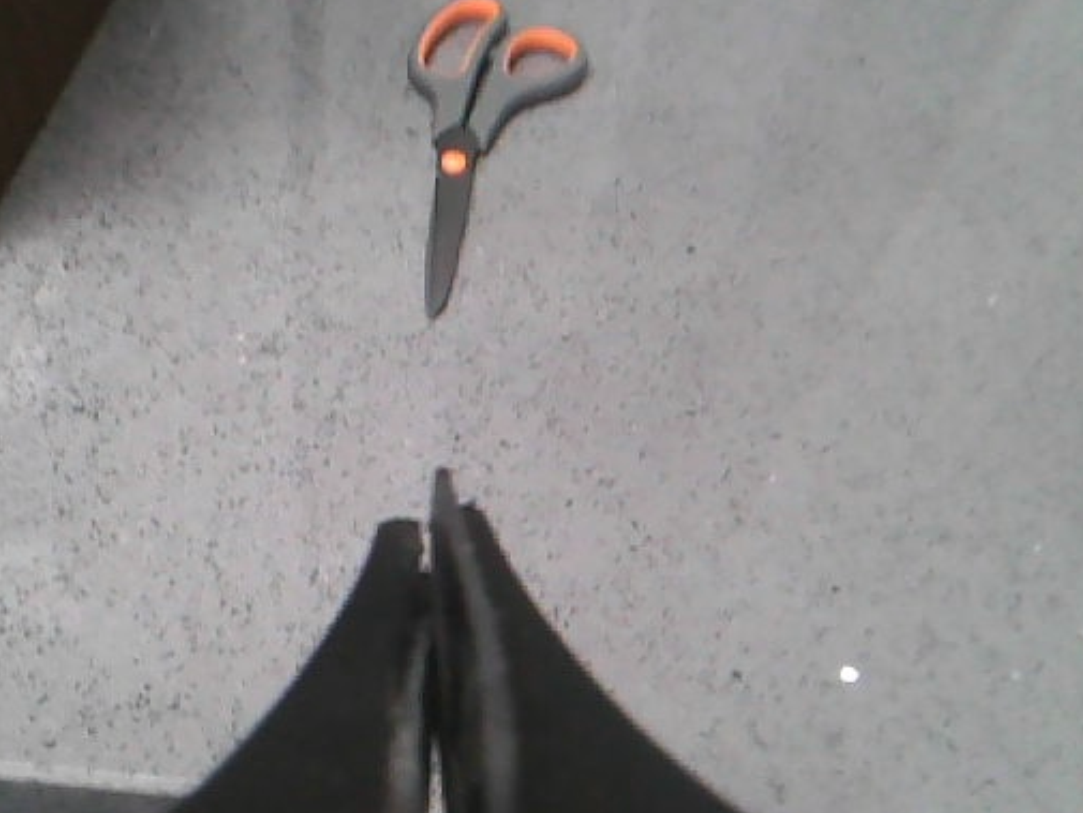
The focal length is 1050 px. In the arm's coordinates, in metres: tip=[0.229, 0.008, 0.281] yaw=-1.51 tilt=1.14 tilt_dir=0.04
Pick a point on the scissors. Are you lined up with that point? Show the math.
Scissors: pixel (466, 142)
Where the gripper would land, going straight down: below the image
Error right in the image ≈ 0.021 m
Error up in the image ≈ 0.294 m
Image right, in the arm's axes = (cos(yaw), sin(yaw)) = (cos(-1.51), sin(-1.51)) = (0.061, -0.998)
Image up, in the arm's axes = (-sin(yaw), cos(yaw)) = (0.998, 0.061)
Move = error right × image right + error up × image up = 0.021 × (0.061, -0.998) + 0.294 × (0.998, 0.061) = (0.295, -0.003) m
Target = tip + move = (0.229, 0.008) + (0.295, -0.003) = (0.524, 0.005) m
Distance to move = √(0.295² + (-0.003)²) = 0.295 m
Lined up (within 0.02 m)? 0.295 ≥ 0.02, so no
